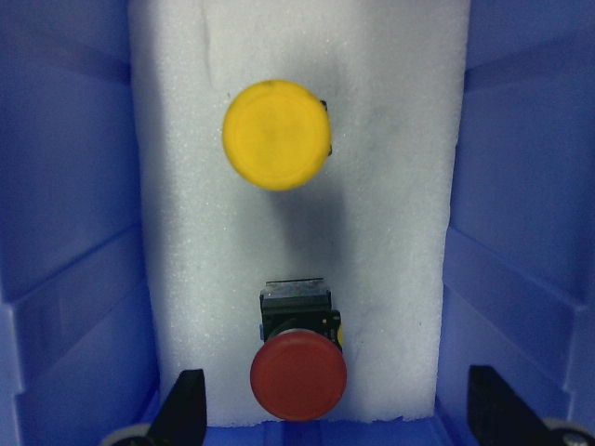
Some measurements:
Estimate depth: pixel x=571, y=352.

~13.9 cm

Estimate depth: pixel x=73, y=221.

~17.0 cm

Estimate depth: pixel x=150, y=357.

~24.7 cm

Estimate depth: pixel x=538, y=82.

~16.0 cm

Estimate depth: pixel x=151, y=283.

~23.7 cm

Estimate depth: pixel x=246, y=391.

~25.2 cm

